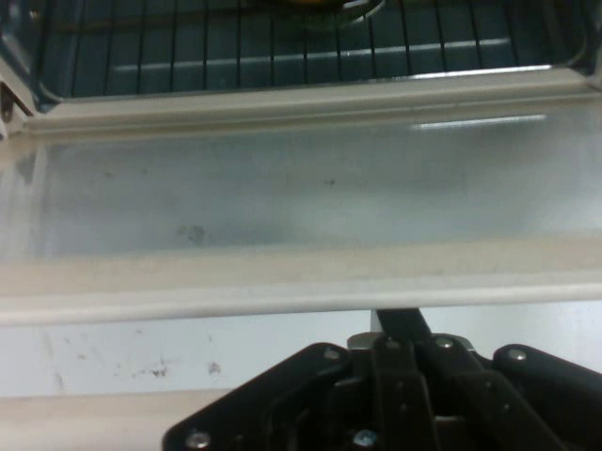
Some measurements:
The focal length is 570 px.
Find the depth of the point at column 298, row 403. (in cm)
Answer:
Around 12.0 cm.
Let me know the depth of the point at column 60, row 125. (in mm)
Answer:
Depth: 419 mm.
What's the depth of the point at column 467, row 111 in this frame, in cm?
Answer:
Roughly 41.4 cm from the viewpoint.
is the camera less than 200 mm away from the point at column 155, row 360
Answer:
No.
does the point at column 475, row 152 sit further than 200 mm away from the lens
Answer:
Yes.
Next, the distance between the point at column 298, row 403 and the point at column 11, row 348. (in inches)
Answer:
roughly 12.7 in
